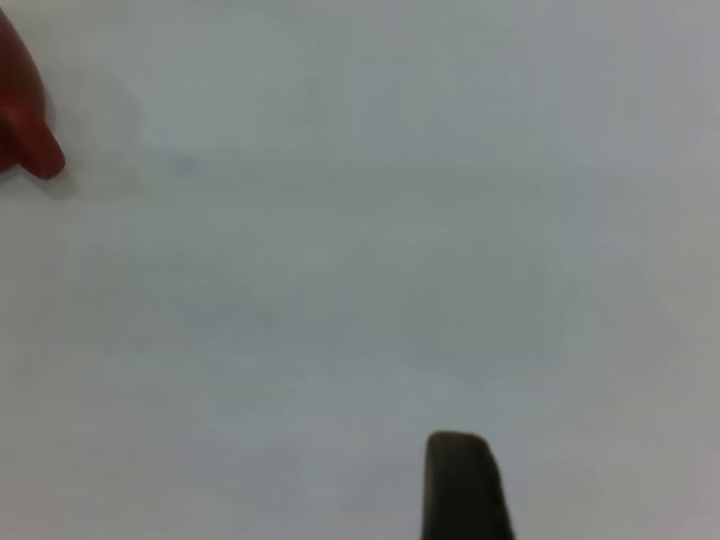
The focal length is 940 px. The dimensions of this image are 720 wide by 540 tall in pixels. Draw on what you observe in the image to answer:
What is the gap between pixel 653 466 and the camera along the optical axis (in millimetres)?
490

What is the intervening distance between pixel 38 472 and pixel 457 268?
0.248 metres

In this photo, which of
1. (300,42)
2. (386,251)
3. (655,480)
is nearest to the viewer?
(655,480)

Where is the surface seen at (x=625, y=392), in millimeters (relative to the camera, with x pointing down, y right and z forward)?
(64, 137, 507)

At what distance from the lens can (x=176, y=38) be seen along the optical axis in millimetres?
604

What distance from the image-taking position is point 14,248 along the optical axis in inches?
20.82

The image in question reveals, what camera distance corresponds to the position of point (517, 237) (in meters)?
0.547

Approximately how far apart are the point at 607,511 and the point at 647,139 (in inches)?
9.03

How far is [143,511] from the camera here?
1.525ft

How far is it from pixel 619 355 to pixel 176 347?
23.6cm

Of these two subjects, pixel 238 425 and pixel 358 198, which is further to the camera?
pixel 358 198

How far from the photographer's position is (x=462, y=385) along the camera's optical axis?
0.504 metres

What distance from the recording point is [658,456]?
0.492 m

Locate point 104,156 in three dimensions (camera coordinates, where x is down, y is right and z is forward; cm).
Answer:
(-6.8, -15.3, 56.0)

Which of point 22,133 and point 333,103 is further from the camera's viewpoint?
point 333,103

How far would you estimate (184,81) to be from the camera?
588 mm

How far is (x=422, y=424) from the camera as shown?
493 millimetres

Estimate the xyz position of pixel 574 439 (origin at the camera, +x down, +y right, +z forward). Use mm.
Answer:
(86, 108, 493)

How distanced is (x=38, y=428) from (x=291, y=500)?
135 millimetres

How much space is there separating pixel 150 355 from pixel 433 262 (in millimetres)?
165

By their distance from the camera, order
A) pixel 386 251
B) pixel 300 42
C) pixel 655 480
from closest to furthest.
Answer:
pixel 655 480, pixel 386 251, pixel 300 42

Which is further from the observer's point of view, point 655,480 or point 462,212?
point 462,212

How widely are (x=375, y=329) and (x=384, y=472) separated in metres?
0.078
